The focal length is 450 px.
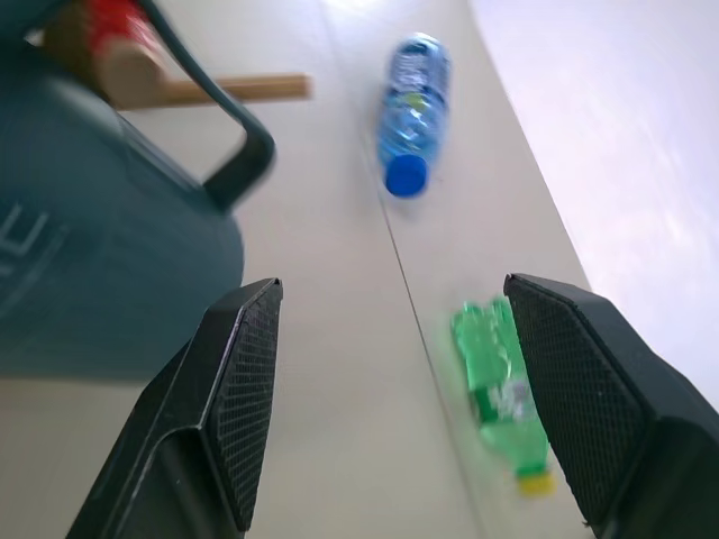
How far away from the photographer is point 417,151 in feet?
1.341

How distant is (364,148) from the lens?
1.535 ft

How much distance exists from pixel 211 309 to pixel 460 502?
1.131 feet

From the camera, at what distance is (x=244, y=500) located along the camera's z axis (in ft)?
0.226

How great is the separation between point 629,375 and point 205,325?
65 mm

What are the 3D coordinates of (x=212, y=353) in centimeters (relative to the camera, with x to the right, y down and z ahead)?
(-2.2, 1.3, 6.8)

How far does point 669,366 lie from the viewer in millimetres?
63

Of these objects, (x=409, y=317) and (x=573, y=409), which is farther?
(x=409, y=317)

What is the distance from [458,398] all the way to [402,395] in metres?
0.066

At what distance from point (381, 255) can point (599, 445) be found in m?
0.354

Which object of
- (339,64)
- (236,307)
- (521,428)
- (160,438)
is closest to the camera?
(160,438)

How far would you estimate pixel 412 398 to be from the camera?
0.369 meters

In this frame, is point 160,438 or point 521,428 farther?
point 521,428

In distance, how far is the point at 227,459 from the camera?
0.207 feet

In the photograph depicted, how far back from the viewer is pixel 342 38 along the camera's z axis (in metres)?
0.523

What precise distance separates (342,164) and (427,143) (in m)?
0.085

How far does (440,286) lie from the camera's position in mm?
446

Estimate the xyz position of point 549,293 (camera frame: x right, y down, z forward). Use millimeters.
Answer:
(37, 5, 82)

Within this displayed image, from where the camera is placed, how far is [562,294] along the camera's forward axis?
3.11 inches

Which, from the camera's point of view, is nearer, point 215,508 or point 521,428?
point 215,508

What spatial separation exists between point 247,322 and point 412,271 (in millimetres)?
365

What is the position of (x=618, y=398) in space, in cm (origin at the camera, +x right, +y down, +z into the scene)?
(3.7, 1.8, 6.2)

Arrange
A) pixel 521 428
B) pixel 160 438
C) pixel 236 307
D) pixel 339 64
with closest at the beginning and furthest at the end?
1. pixel 160 438
2. pixel 236 307
3. pixel 521 428
4. pixel 339 64
